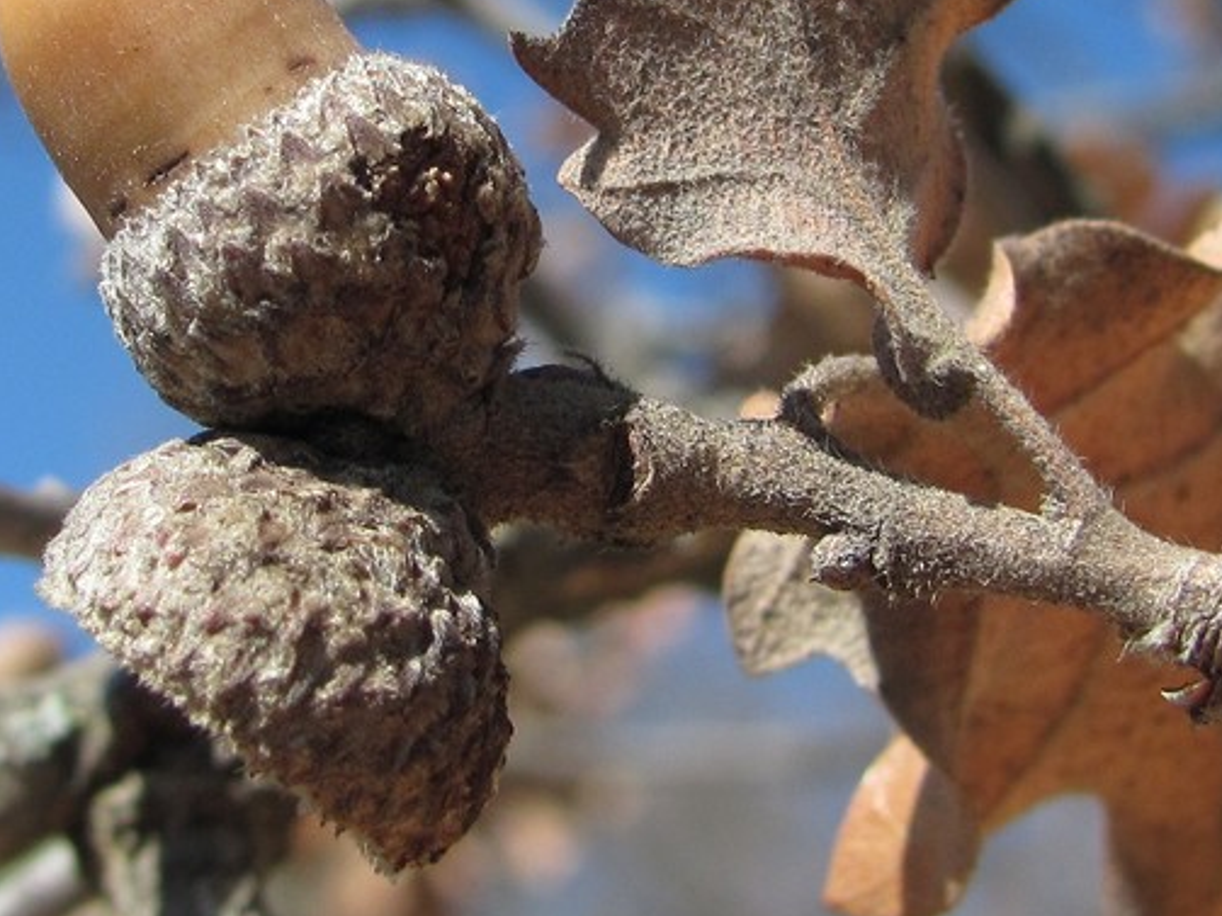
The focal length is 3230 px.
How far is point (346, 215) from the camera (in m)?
0.103
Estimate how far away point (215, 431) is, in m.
0.108
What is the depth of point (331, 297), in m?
0.104
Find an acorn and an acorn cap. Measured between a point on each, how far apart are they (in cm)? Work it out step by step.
Acorn: at (251, 159), depth: about 10.4 cm
Acorn cap: at (304, 628), depth: about 9.8 cm
Difference across the image: about 1.5 cm
Depth difference = 10.4 - 9.8 = 0.6 cm
Distance = sqrt(difference across the image^2 + depth difference^2) = sqrt(1.5^2 + 0.6^2) = 1.6 cm
